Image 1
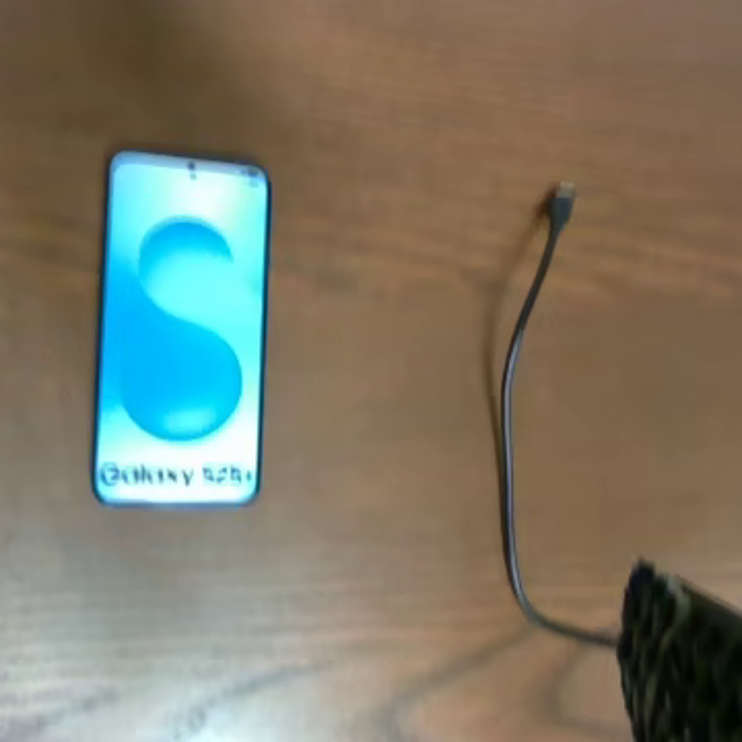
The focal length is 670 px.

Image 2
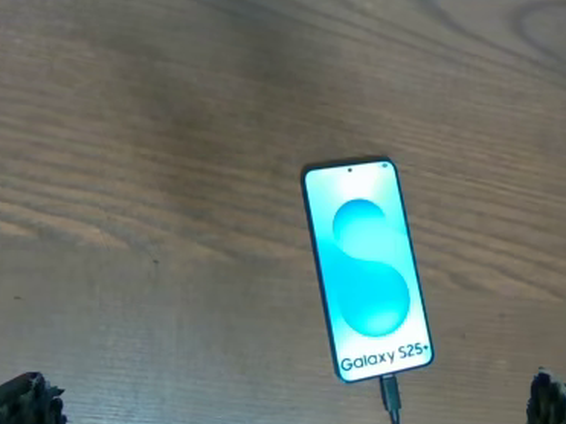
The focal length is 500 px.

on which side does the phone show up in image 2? right
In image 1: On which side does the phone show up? left
